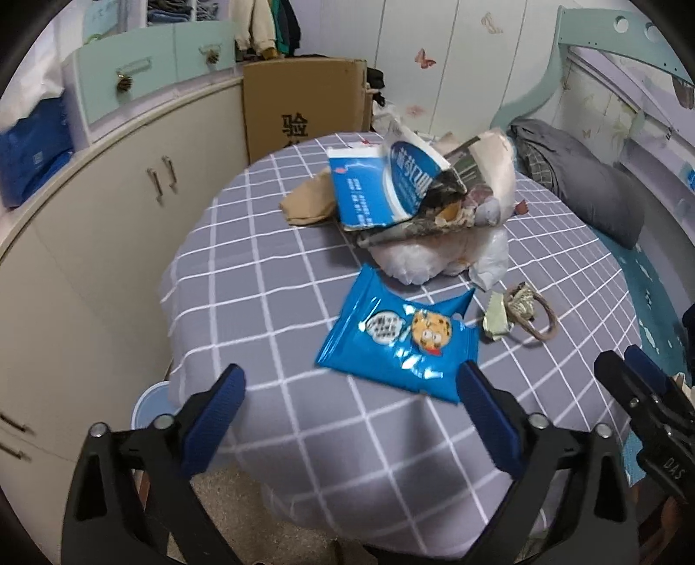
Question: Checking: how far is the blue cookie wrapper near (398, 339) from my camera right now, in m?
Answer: The blue cookie wrapper near (398, 339) sits about 0.151 meters away.

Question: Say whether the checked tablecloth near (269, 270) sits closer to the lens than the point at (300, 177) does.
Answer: yes

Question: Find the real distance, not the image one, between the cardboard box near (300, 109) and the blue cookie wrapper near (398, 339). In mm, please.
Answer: They're about 998 millimeters apart.

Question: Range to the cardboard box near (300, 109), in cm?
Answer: That's 82.3 centimeters.

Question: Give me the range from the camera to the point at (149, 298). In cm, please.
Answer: 61.8 centimeters.

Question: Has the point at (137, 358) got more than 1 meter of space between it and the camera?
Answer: no

